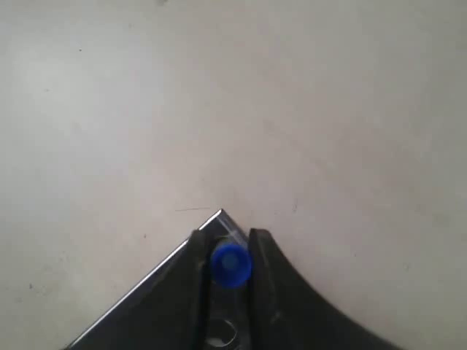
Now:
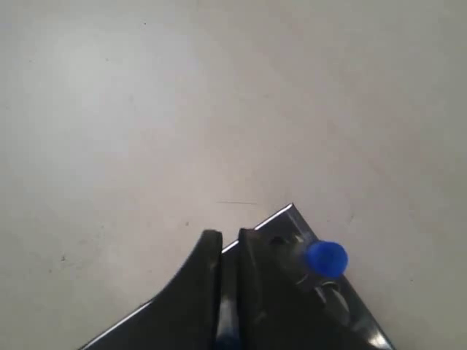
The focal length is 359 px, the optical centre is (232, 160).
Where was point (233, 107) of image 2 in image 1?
[176, 120]
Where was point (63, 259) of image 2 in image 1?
[31, 287]
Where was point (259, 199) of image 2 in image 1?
[209, 203]
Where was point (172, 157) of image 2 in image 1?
[123, 176]
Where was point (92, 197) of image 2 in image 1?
[50, 225]
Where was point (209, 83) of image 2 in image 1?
[149, 100]
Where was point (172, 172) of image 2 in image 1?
[124, 190]
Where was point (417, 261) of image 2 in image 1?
[358, 238]
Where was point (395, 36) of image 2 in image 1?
[317, 34]
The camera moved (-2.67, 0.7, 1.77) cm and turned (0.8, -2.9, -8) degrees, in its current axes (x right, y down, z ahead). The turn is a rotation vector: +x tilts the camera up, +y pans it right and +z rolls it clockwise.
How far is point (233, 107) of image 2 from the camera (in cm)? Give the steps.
In image 1: (176, 120)
Lens distortion: small
Corrected for the turn = (176, 120) rotated by (-0.8, 2.9, 8) degrees = (200, 119)
Parallax in x = 200 - 233 = -33 px
Pixels from centre = 200 - 232 = -32 px
Depth = (focal length * move right - pixels from centre * move ahead) / parallax = (359 * (-2.67) - (-32) * 1.77) / (-33) = (-958.53 - (-56.64)) / (-33) = -901.89 / (-33) = 27.3 cm
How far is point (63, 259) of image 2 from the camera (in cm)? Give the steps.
In image 1: (31, 287)
Lens distortion: small
Corrected for the turn = (31, 287) rotated by (-0.8, 2.9, 8) degrees = (38, 262)
Parallax in x = 38 - 63 = -25 px
Pixels from centre = 38 - 232 = -194 px
Depth = (focal length * move right - pixels from centre * move ahead) / parallax = (359 * (-2.67) - (-194) * 1.77) / (-25) = (-958.53 - (-343.38)) / (-25) = -615.15 / (-25) = 24.6 cm
